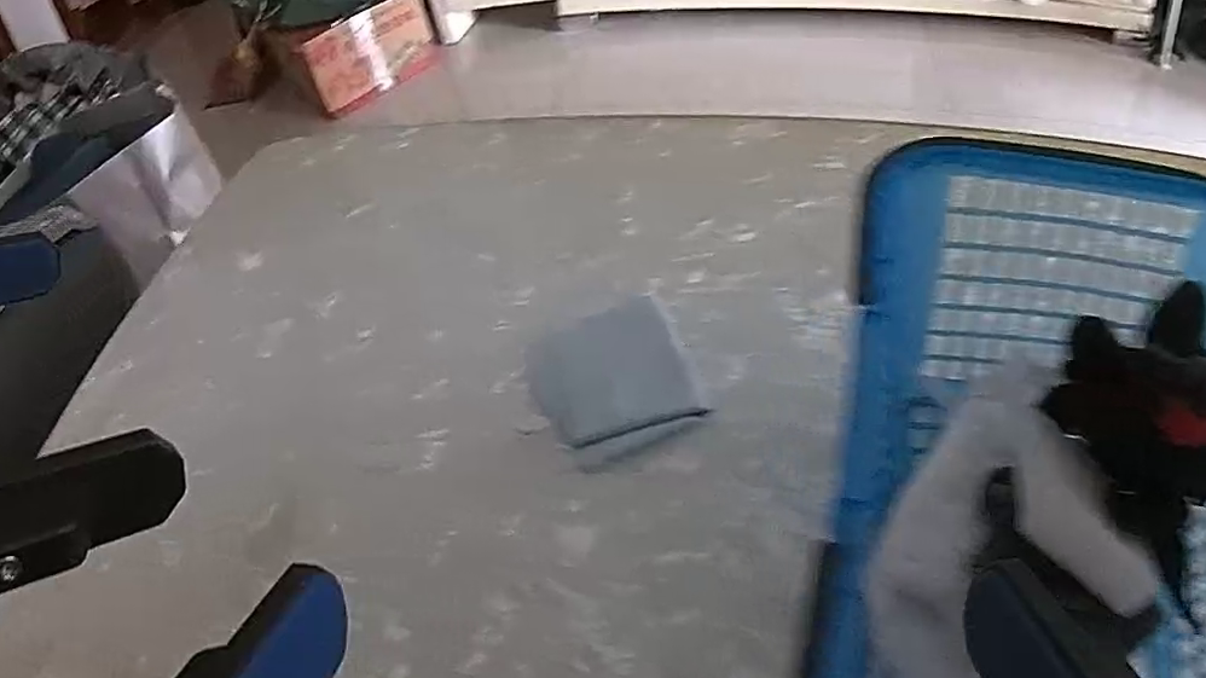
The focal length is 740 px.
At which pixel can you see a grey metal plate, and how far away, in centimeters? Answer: This image doesn't seem to have a grey metal plate in it.
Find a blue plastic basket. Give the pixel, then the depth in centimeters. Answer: (896,209), 23.5 centimetres
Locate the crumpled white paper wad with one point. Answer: I don't see any crumpled white paper wad in this image.
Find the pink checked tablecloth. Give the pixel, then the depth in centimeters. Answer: No pink checked tablecloth in view, so I can't say.
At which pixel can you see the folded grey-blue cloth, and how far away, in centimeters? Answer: (618,378), 37.1 centimetres
